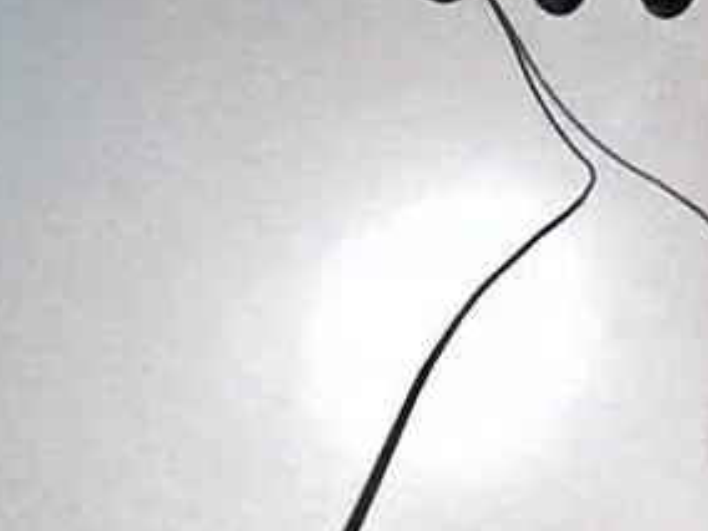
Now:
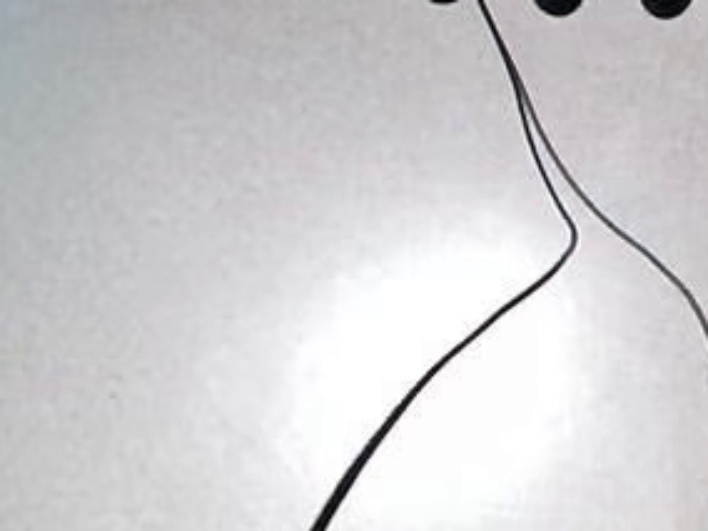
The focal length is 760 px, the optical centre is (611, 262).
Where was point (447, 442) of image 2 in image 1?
[467, 387]
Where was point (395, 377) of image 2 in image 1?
[412, 331]
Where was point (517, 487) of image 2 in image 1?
[537, 422]
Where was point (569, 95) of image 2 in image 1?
[554, 47]
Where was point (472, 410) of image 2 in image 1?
[488, 355]
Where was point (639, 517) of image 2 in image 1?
[652, 440]
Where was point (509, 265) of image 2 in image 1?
[511, 217]
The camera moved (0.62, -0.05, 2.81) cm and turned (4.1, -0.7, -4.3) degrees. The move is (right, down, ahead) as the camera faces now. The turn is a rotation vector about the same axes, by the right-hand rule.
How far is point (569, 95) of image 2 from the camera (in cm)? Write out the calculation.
Match in image 1: (554, 47)
Lens distortion: small
Corrected for the turn = (554, 47) rotated by (-4.1, 0.7, 4.3) degrees = (578, 102)
Shift in x = 578 - 569 = 9 px, too small to triangulate
Estimated depth ~ 61.3 cm
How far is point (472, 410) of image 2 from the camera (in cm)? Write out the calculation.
Match in image 1: (488, 355)
Lens distortion: small
Corrected for the turn = (488, 355) rotated by (-4.1, 0.7, 4.3) degrees = (487, 401)
Shift in x = 487 - 472 = 15 px
Pixels from centre = 487 - 611 = -124 px
Depth = (focal length * move right - pixels from centre * move ahead) / shift = (760 * 0.62 - (-124) * 2.81) / 15 = (471.2 - (-348.44)) / 15 = 819.64 / 15 = 54.6 cm
